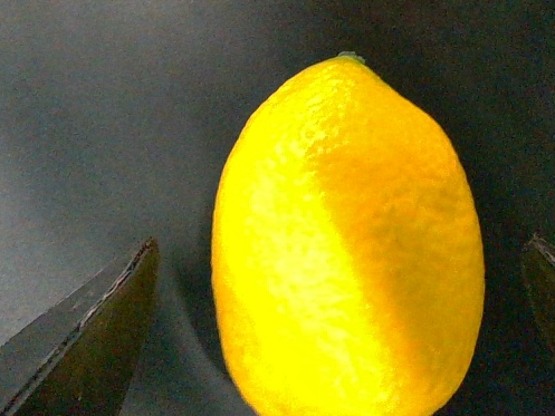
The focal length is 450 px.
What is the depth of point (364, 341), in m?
0.08
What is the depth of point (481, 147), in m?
0.15
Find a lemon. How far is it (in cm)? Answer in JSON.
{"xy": [348, 255], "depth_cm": 7.8}
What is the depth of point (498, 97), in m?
0.16
